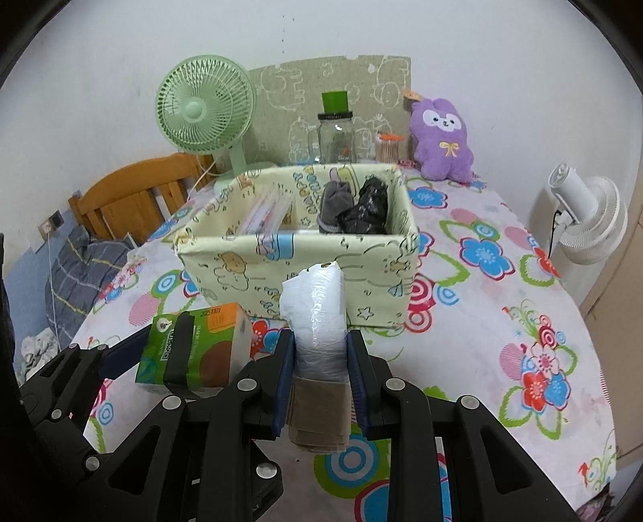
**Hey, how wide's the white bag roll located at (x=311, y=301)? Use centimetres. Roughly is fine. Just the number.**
3

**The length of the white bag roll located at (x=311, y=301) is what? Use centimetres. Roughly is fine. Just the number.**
6

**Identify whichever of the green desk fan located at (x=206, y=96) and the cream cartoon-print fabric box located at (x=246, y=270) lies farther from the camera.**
green desk fan

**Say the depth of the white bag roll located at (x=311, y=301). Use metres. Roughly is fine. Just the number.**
0.12

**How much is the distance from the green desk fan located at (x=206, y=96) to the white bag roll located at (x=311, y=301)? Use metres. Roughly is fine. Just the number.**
0.44

